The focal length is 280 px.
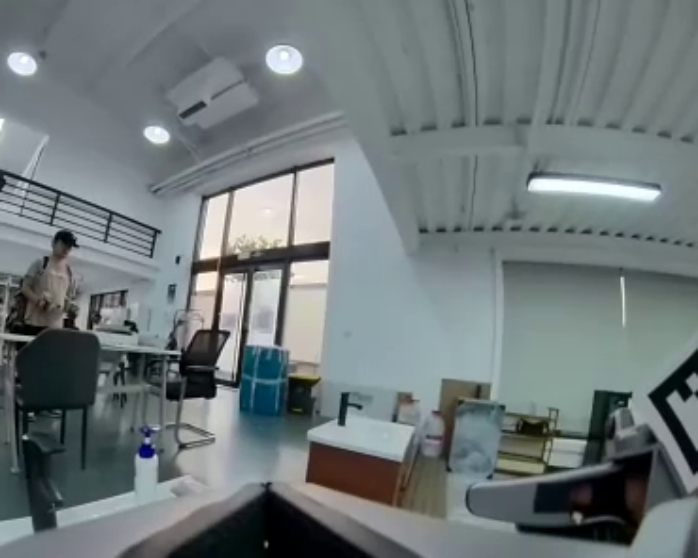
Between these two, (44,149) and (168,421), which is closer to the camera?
(168,421)

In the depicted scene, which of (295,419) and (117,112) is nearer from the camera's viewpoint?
(295,419)

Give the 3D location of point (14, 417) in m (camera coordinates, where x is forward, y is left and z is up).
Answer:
(0.615, 1.534, -0.579)

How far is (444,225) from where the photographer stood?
3.63m

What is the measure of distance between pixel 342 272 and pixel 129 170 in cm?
506.5

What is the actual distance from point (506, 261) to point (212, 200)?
5.44 meters

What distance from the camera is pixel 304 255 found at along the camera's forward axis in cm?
456.5

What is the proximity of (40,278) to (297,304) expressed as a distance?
343.9cm

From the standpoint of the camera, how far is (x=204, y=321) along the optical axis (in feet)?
15.62

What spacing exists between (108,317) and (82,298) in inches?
74.41

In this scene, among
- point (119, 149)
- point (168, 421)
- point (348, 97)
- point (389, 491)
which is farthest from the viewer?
point (119, 149)

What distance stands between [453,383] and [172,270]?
5.35 meters

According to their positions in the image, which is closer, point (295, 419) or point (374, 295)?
point (295, 419)

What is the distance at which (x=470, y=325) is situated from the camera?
3475 mm

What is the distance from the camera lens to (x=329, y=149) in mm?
4824

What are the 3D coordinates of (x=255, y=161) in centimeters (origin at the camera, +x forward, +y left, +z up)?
(500.5, 158.3, 221.9)

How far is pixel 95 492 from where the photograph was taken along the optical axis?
0.69 meters

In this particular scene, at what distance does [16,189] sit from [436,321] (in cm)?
699.1

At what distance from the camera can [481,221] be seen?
346.2 centimetres

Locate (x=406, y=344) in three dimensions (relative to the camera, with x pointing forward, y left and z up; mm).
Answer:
(3573, -733, -784)

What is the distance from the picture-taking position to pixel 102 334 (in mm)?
1187

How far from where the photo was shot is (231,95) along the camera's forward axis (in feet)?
13.54

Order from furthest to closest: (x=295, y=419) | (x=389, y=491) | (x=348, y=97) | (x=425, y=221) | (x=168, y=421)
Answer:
(x=425, y=221)
(x=295, y=419)
(x=168, y=421)
(x=348, y=97)
(x=389, y=491)
